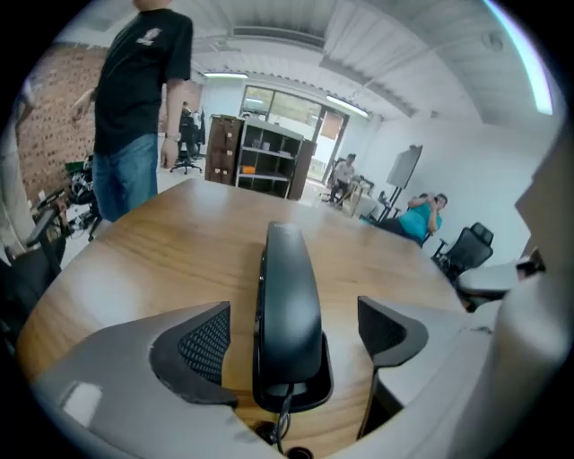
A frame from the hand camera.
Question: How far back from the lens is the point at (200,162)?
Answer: ~275.2 centimeters

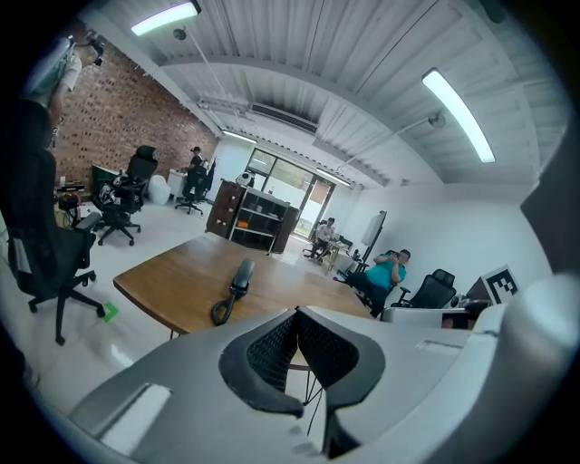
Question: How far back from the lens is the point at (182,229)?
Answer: ~177.6 centimeters

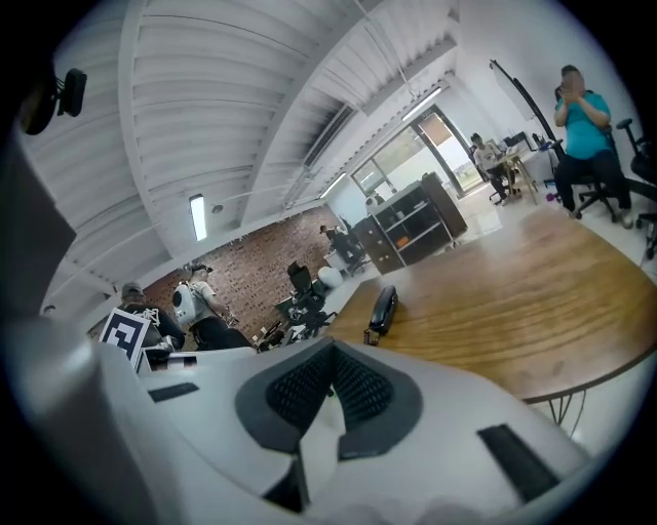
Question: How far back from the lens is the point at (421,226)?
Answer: ~178.4 centimeters

